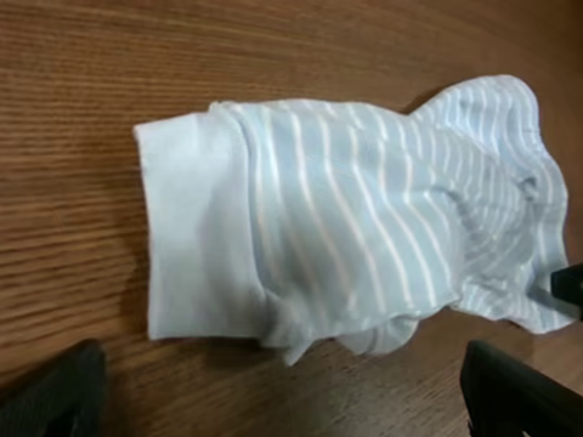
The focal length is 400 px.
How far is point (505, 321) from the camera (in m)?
0.243
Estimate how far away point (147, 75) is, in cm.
13.0
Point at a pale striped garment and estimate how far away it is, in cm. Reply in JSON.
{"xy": [350, 216], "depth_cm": 13.1}
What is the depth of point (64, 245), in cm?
10.8
